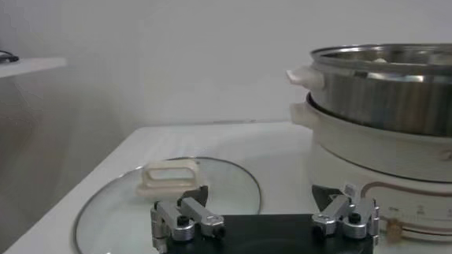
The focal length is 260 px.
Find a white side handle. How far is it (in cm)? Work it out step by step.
Position in the image: (305, 76)
Opposite edges: (287, 78), (324, 78)
Apparent size = 324 − 287 = 37 px
Real size ≈ 4.9 cm
Depth = focal length × real size ÷ apparent size = 260 × 4.9 ÷ 37 = 34.4 cm
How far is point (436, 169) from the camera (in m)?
0.277
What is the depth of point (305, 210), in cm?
39.3
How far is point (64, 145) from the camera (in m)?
0.775
